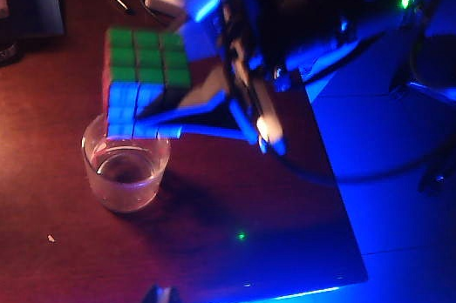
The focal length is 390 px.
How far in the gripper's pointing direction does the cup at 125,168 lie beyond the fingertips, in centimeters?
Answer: 30.3
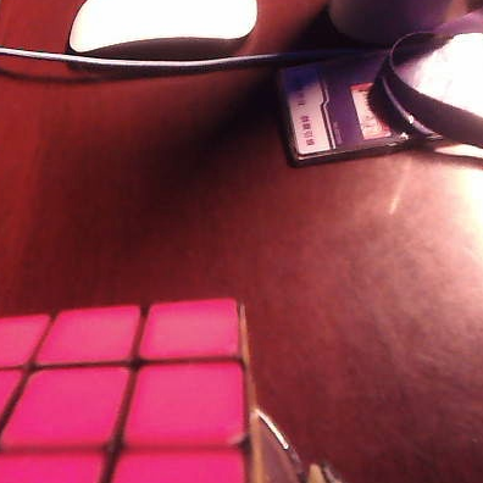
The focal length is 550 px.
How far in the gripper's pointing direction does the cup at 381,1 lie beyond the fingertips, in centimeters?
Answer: 25.2
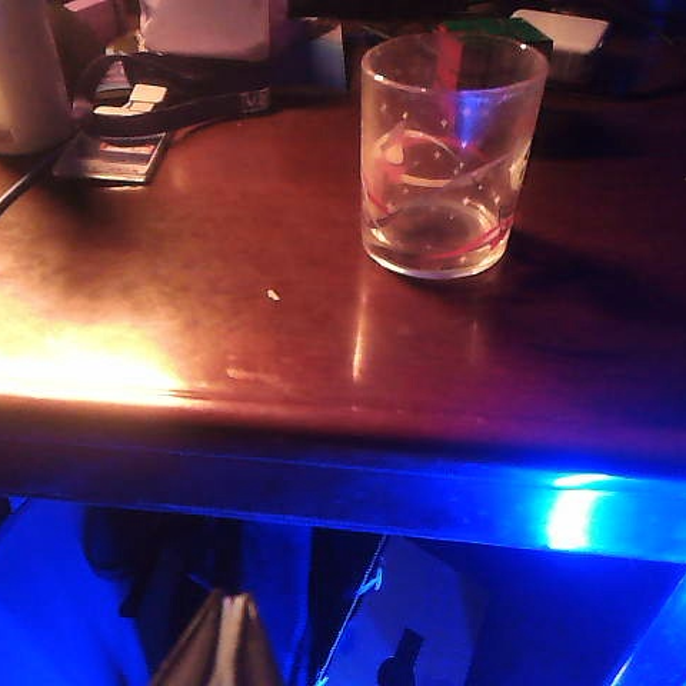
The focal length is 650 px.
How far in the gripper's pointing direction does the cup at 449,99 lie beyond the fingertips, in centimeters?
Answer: 20.9
